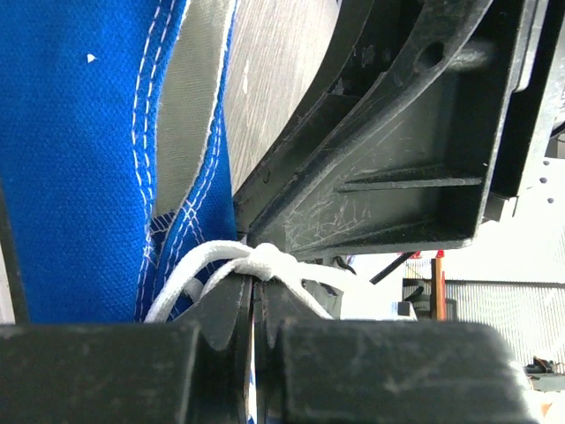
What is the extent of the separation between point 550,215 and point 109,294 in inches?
14.82

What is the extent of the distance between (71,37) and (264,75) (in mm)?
220

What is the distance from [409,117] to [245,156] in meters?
0.146

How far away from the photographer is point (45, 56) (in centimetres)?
7.9

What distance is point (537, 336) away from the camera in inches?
133.41

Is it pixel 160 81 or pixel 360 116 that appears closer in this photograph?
pixel 160 81

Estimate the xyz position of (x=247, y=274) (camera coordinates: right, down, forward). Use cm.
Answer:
(-1.0, 1.8, 11.2)

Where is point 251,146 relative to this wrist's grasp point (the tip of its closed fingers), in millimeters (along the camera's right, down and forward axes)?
(-9, -64, 115)

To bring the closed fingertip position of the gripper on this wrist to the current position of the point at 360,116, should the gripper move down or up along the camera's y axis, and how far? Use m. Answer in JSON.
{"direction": "up", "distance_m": 0.048}

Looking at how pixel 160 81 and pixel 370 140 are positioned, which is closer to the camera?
pixel 160 81

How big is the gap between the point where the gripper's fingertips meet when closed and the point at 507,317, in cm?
395.0

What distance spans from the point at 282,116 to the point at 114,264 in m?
0.249

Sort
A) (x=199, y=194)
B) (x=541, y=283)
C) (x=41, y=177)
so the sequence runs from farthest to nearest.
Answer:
(x=541, y=283), (x=199, y=194), (x=41, y=177)

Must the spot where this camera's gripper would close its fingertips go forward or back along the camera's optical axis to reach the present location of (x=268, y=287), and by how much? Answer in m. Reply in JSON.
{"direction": "back", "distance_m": 0.047}

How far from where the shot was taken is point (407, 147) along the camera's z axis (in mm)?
131

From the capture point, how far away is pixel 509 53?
11.5cm

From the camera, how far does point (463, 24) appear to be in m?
0.106

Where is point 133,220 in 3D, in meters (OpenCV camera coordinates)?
(-0.036, 0.002, 0.090)

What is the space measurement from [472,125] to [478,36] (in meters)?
0.027

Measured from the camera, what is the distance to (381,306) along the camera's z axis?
654 mm

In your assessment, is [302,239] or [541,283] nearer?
[302,239]

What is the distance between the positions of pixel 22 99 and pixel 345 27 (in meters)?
0.115

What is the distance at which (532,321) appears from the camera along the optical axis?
3.434 m

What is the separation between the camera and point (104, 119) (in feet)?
0.274

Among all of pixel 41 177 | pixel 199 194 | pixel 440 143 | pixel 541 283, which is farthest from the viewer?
pixel 541 283

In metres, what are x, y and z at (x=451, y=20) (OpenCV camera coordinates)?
(0.047, -0.053, 0.109)

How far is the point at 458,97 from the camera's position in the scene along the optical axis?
129 millimetres
